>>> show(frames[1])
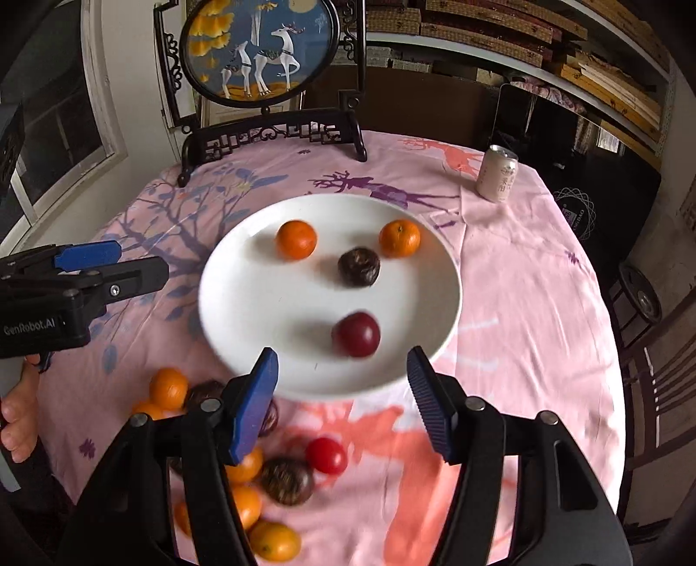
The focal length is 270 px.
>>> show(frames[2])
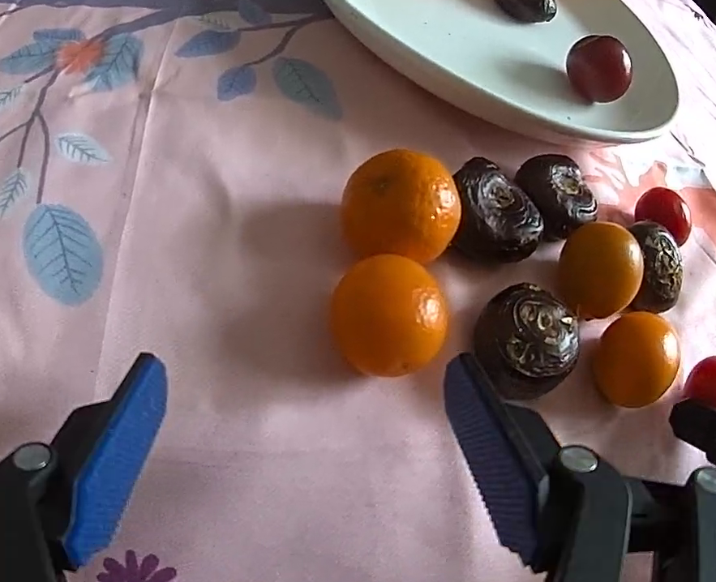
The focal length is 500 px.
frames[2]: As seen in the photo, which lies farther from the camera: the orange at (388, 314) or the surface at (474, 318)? the surface at (474, 318)
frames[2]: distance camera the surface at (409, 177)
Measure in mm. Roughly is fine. 154 millimeters
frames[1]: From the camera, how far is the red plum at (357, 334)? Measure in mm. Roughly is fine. 198 millimeters
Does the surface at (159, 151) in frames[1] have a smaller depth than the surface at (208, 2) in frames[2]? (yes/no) no
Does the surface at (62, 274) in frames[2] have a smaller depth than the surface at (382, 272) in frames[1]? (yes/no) yes
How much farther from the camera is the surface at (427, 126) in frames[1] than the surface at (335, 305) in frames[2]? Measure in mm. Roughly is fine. 799 millimeters
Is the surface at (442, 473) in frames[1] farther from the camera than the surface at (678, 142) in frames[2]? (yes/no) no
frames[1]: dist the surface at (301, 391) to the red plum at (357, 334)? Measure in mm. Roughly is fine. 59 millimeters
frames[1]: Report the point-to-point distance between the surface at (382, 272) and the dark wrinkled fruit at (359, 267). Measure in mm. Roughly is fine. 36 millimeters
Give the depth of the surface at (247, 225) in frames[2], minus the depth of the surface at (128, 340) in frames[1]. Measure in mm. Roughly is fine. -56 millimeters
